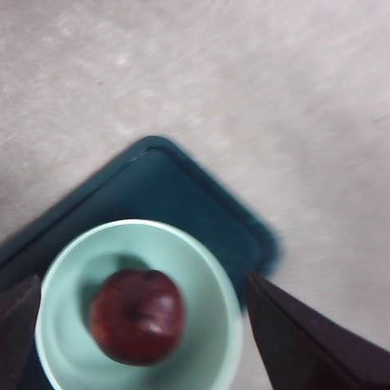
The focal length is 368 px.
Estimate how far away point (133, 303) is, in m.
0.231
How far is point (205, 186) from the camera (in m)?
0.337
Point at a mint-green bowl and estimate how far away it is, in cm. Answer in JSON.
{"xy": [210, 281], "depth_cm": 25.3}
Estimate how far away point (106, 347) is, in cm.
23.5
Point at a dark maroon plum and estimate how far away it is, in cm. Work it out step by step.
Position in the image: (138, 315)
Endpoints: (88, 317), (184, 317)
Span in pixels = 184 - 88 = 96 px
Real span ≈ 6.3 cm
Depth = focal length * real span / span in pixels = 368 * 6.3 / 96 = 24.2 cm
